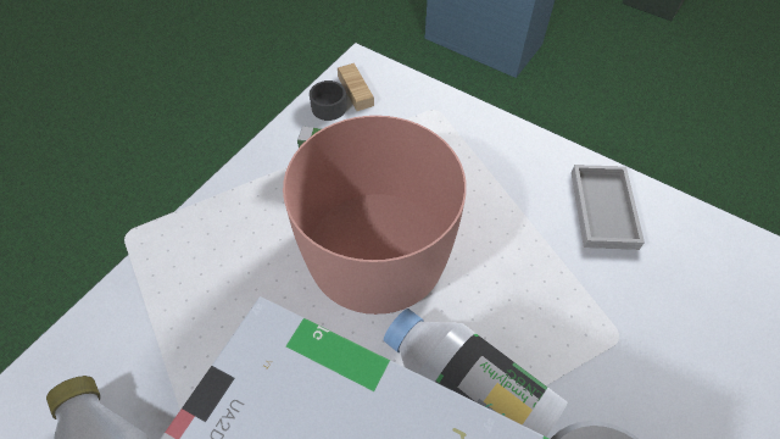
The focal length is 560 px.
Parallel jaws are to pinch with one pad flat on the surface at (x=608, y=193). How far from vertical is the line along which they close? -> 0 degrees
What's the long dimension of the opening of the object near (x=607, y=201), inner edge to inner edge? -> 75 millimetres
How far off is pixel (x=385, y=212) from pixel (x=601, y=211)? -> 192 millimetres
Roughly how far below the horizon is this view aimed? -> 56 degrees
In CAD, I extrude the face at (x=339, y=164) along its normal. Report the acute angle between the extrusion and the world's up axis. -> 87 degrees
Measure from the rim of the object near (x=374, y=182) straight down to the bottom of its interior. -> 94 millimetres
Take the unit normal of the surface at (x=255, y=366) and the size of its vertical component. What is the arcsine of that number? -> 90 degrees
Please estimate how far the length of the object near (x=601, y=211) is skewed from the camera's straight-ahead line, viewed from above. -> 2 degrees
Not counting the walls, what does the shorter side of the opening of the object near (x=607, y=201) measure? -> 41 millimetres
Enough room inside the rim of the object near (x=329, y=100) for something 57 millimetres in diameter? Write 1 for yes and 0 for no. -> 0
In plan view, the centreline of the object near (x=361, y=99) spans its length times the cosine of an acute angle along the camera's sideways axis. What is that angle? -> 67 degrees
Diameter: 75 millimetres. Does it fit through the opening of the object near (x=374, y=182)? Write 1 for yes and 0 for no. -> 1
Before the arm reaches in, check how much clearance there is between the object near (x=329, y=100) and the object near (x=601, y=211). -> 229 millimetres
